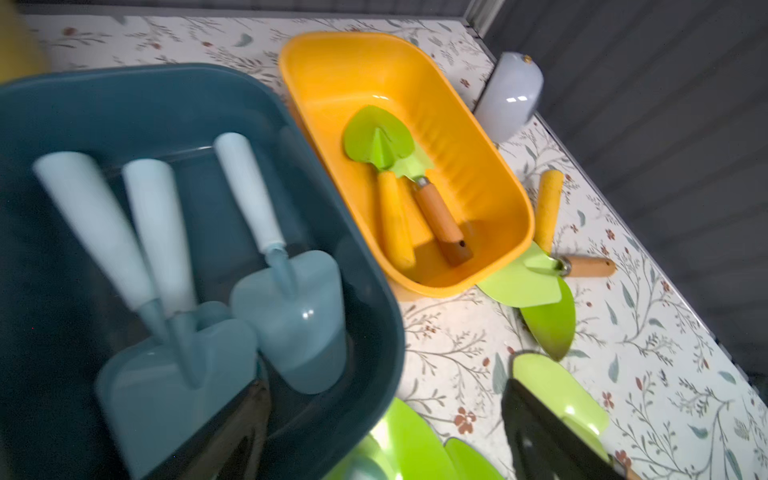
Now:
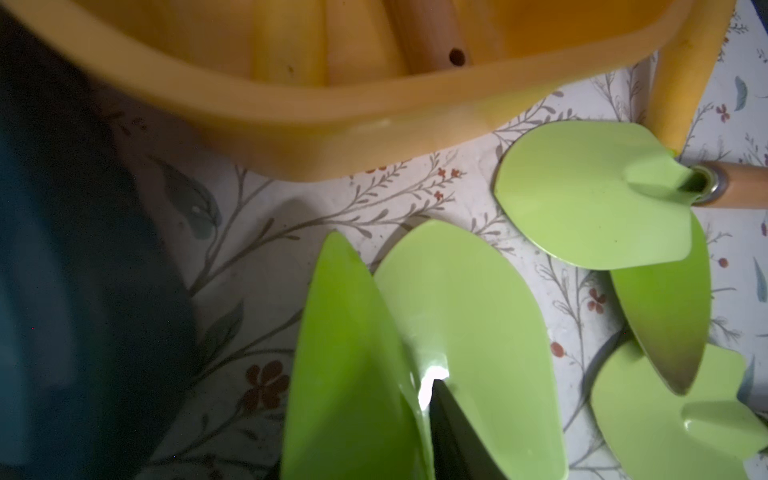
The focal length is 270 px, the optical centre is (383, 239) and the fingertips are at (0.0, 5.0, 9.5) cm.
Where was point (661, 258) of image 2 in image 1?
[547, 301]
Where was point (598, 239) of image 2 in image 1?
[516, 293]
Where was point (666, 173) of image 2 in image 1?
[546, 262]
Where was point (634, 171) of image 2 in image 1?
[529, 261]
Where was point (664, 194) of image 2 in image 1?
[546, 271]
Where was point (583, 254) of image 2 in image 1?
[511, 300]
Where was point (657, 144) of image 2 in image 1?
[539, 249]
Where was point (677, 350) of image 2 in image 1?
[556, 343]
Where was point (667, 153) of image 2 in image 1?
[544, 253]
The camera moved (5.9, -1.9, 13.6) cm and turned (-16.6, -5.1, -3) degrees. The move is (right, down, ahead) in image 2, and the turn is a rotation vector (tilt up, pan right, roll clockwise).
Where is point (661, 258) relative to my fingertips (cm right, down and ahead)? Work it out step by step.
Match in image 1: (547, 301)
Lens distortion: small
Without the rotation = (547, 301) rotated by (16.6, 5.1, 3) degrees = (575, 232)
Parallax in x = 575 − 661 = -86 px
Pixels from centre = 575 − 383 = 192 px
Depth = (focal length × move right − pixels from centre × move ahead) ÷ parallax = (270 × 5.9 − 192 × 13.6) ÷ (-86) = (1593 − 2611.2) ÷ (-86) = -1018.2 ÷ (-86) = 11.8 cm
Right of the camera = (x − centre x) × depth ÷ focal length = (661 − 383) × 11.8 ÷ 270 = 12.1 cm
Down from the camera = (y − centre y) × depth ÷ focal length = (258 − 239) × 11.8 ÷ 270 = 0.8 cm
From the fingertips = (right, down, depth) − fingertips = (12.1, 0.8, 11.8) − (0.0, 5.0, 9.5) = (12.1, -4.2, 2.3) cm
Between the fingers? no
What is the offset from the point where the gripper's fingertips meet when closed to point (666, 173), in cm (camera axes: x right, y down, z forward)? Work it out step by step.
Match in image 1: (546, 262)
Lens distortion: small
Without the rotation = (546, 262) rotated by (16.6, 5.1, 3) degrees = (584, 192)
Parallax in x = 584 − 666 = -82 px
Pixels from centre = 584 − 383 = 201 px
Depth = (focal length × move right − pixels from centre × move ahead) ÷ parallax = (270 × 5.9 − 201 × 13.6) ÷ (-82) = (1593 − 2733.6) ÷ (-82) = -1140.6 ÷ (-82) = 13.9 cm
Right of the camera ≈ 14.6 cm
Down from the camera ≈ -3.2 cm
From the fingertips = (right, down, depth) − fingertips = (14.6, -3.2, 13.9) − (0.0, 5.0, 9.5) = (14.6, -8.2, 4.4) cm
Between the fingers? no
